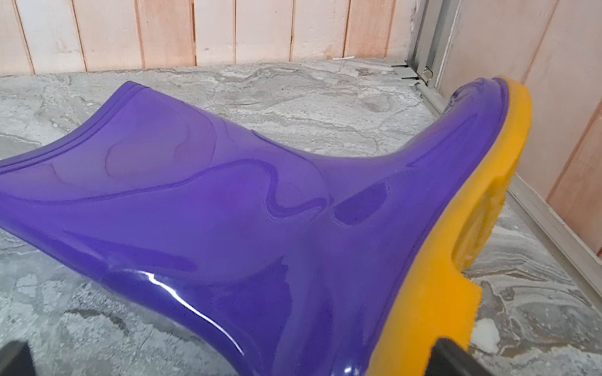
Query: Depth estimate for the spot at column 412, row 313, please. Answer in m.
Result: 0.171 meters
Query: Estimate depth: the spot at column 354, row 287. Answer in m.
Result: 0.178 meters
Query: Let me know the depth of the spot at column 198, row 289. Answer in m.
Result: 0.192 meters
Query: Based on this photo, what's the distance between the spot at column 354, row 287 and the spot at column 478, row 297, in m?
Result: 0.046 meters
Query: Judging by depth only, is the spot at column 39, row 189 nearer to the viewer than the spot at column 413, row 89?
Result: yes
